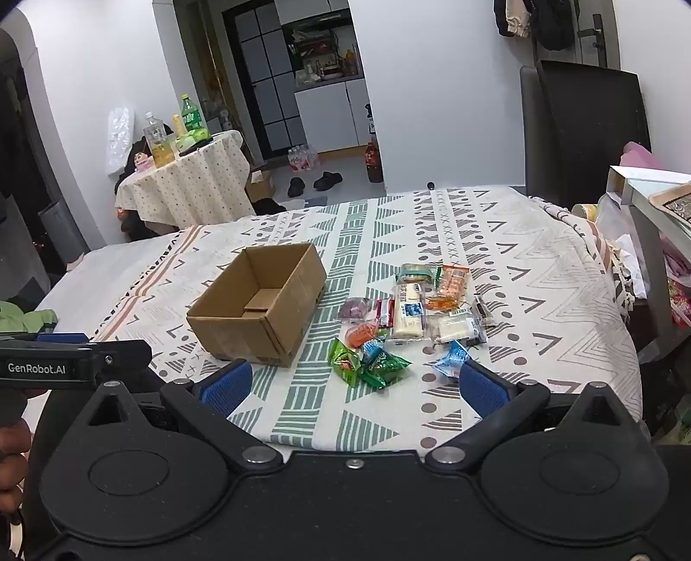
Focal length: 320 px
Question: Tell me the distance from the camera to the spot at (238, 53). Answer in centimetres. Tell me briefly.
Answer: Depth: 268.9 centimetres.

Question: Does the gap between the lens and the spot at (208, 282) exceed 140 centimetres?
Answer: No

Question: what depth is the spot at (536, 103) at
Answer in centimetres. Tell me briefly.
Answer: 65.5 centimetres, roughly.

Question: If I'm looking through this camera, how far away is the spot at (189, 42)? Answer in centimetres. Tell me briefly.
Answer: I'd say 236.3 centimetres.

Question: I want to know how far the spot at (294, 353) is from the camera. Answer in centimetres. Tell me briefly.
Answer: Estimated at 47.3 centimetres.

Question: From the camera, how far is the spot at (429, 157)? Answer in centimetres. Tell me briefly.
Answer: It's 166.1 centimetres away.

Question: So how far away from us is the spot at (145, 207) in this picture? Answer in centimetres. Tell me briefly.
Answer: Its depth is about 103.9 centimetres.

